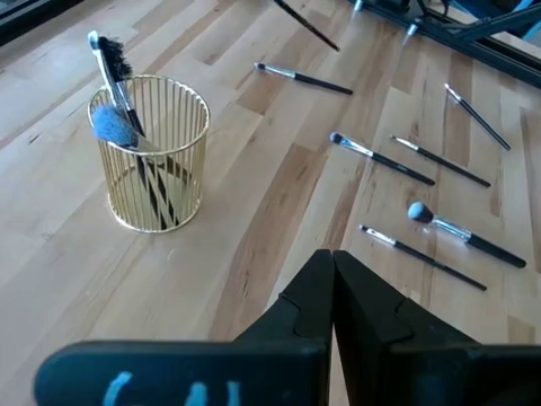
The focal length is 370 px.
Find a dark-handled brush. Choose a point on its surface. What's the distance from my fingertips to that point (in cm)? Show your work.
Where the fingertips would meet: at (337, 270), depth ≈ 11.0 cm
Dark-handled brush: at (419, 212), depth ≈ 39.9 cm
Ahead = object depth − fingertip depth = 39.9 − 11.0 = 28.9 cm
Right of the fingertips ≈ 11.7 cm
Down from the fingertips ≈ -1.3 cm
Total distance = √(ahead² + right² + down²) = √(28.9² + 11.7² + (-1.3)²) = 31.2 cm
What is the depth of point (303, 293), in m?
0.075
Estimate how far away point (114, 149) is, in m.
0.237
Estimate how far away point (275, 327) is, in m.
0.061
